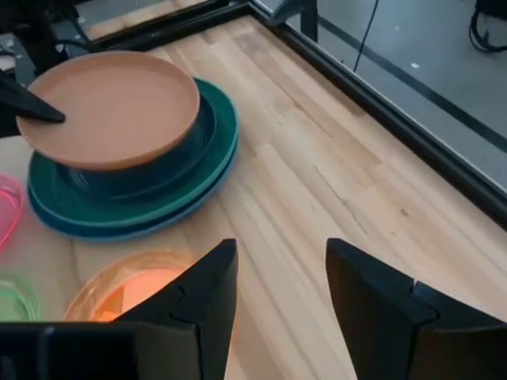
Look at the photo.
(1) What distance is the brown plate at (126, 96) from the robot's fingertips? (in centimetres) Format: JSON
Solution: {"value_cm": 36.9}
